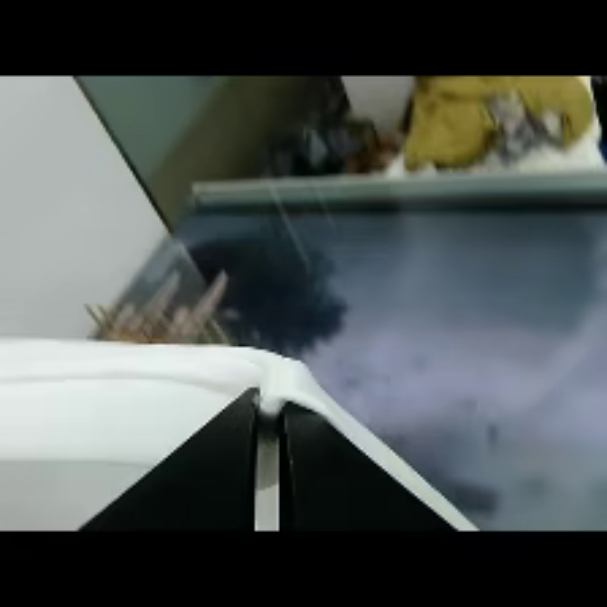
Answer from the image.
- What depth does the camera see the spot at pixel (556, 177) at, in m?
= 0.714
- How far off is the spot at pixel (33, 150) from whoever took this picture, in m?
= 0.861
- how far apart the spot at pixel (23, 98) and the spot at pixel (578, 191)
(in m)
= 0.705
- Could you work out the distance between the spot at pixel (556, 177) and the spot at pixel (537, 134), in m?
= 0.179
